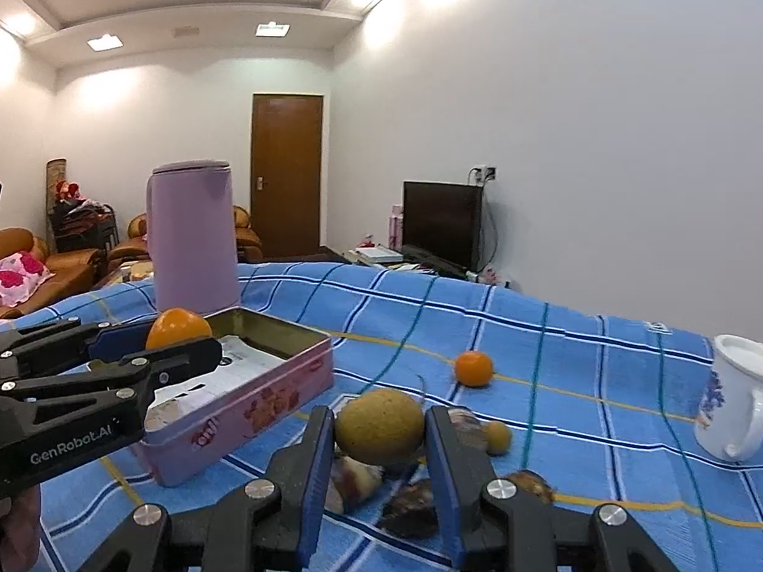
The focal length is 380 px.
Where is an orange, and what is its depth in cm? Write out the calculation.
Location: (472, 369)
Edge pixels: (454, 368), (493, 368)
Apparent span = 493 − 454 = 39 px
Real span ≈ 4.0 cm
Distance from the camera = focal length × real span ÷ apparent span = 380 × 4.0 ÷ 39 = 39.0 cm
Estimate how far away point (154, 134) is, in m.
3.44
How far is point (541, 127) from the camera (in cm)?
144.3
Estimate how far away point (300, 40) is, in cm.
353.8
